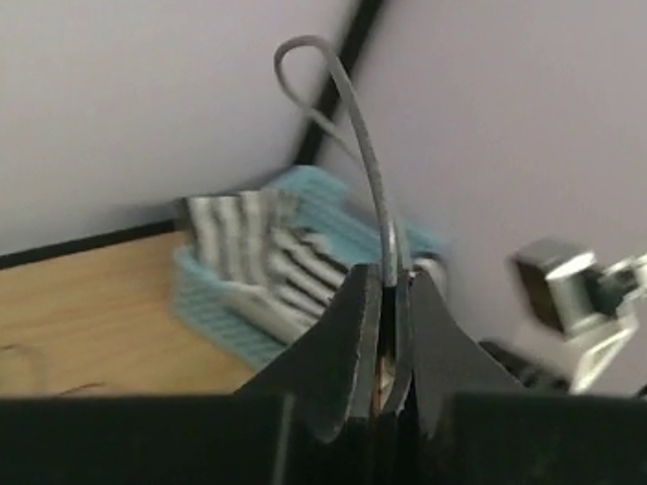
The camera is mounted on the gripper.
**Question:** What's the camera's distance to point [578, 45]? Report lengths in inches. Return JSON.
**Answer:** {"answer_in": 28.4}

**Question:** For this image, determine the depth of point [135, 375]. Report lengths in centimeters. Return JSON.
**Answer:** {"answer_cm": 68.6}

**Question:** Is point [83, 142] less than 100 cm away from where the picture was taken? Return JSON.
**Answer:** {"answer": true}

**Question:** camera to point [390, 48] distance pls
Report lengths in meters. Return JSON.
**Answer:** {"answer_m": 0.883}

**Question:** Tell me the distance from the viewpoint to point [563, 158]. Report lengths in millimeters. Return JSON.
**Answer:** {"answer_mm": 759}

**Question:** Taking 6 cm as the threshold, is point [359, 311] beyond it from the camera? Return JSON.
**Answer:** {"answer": true}

